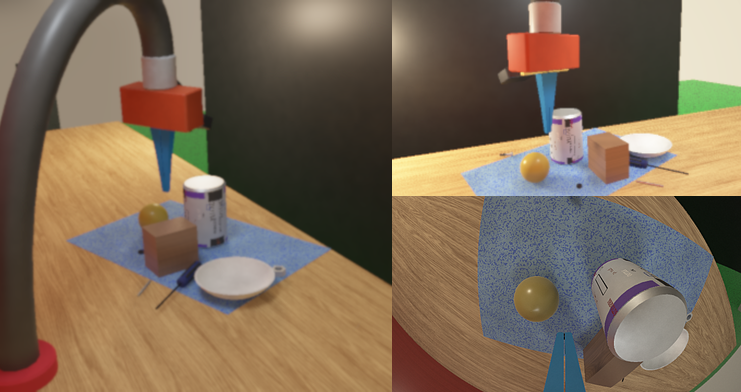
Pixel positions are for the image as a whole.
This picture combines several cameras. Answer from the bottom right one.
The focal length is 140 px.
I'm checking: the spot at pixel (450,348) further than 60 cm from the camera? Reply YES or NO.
NO
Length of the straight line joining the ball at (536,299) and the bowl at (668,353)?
Roughly 30.3 cm
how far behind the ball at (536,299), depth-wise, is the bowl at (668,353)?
Roughly 9.8 cm
